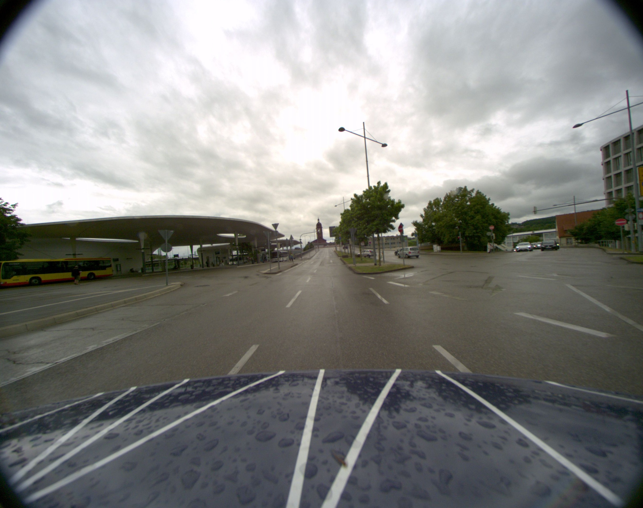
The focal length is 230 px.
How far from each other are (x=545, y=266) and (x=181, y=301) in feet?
68.0

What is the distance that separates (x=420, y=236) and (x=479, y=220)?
11.3 meters

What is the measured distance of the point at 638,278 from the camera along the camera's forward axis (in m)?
8.90

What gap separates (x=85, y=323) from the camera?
21.8ft

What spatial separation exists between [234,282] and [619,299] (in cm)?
1679

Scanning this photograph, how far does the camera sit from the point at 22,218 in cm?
2667

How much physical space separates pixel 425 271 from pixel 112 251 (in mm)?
64356

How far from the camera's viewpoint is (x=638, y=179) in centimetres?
1274

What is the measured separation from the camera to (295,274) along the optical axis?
717 inches

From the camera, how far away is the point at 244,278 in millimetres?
17968

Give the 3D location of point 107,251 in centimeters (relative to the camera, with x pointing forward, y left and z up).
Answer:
(4921, 4701, 101)

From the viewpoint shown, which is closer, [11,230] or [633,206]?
[633,206]

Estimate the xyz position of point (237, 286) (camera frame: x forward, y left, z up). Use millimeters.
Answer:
(13142, 4962, -1742)

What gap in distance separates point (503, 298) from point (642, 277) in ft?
24.3

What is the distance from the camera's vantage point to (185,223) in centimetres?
3199

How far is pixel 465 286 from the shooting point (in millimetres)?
9280

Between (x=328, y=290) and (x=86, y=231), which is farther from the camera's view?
(x=86, y=231)

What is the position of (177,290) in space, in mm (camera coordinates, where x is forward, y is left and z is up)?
(12504, 8055, -1897)

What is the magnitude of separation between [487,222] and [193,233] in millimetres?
52779

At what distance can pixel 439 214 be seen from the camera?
4027 centimetres

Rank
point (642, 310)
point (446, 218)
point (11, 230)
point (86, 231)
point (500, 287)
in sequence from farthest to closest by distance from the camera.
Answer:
1. point (446, 218)
2. point (86, 231)
3. point (11, 230)
4. point (500, 287)
5. point (642, 310)

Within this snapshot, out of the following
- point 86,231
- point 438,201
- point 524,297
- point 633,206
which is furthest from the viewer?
point 438,201

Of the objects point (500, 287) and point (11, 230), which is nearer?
point (500, 287)
